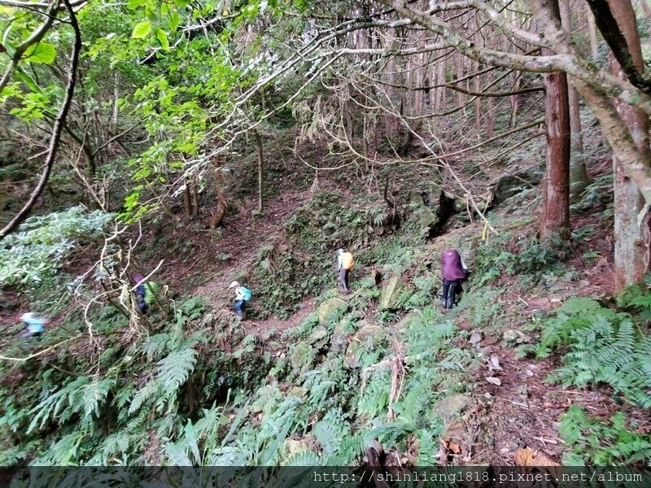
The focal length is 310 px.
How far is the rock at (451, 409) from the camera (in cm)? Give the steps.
Endpoints: (439, 417), (464, 395)
Real size ≈ 35.4 cm
Size in the image = √((464 − 439)² + (417 − 395)²) = 33 px
Depth = focal length × real size ÷ size in the image = 310 × 35.4 ÷ 33 = 332.5 cm
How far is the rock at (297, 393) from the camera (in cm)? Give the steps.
Endpoints: (288, 391), (306, 395)
Real size ≈ 31.7 cm
Size in the image = √((306 − 288)² + (395 − 391)²) = 18 px
Depth = focal length × real size ÷ size in the image = 310 × 31.7 ÷ 18 = 545.9 cm
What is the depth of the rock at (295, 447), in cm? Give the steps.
Endpoints: (283, 447), (308, 448)
Real size ≈ 31.3 cm
Size in the image = √((308 − 283)² + (448 − 447)²) = 25 px
Depth = focal length × real size ÷ size in the image = 310 × 31.3 ÷ 25 = 388.1 cm
